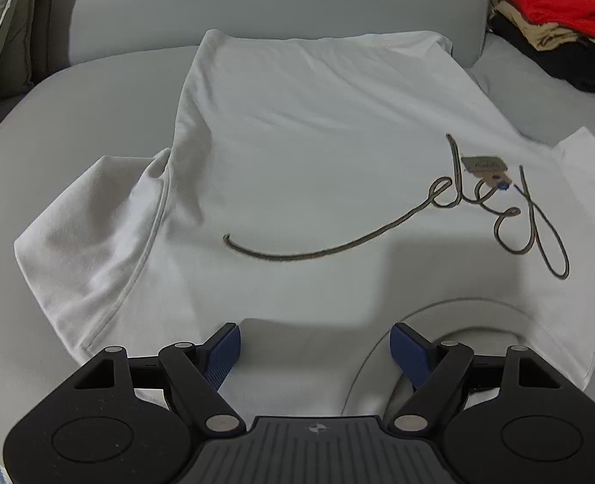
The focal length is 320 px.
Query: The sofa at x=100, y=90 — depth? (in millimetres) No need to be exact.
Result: about 350 millimeters
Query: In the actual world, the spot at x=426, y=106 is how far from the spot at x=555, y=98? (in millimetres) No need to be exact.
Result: about 214 millimeters
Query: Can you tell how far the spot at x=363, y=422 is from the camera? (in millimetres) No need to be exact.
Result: about 58 millimeters
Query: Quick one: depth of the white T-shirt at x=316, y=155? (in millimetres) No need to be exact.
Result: about 264 millimeters
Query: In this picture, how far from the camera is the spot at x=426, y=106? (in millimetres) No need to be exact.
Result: about 331 millimeters
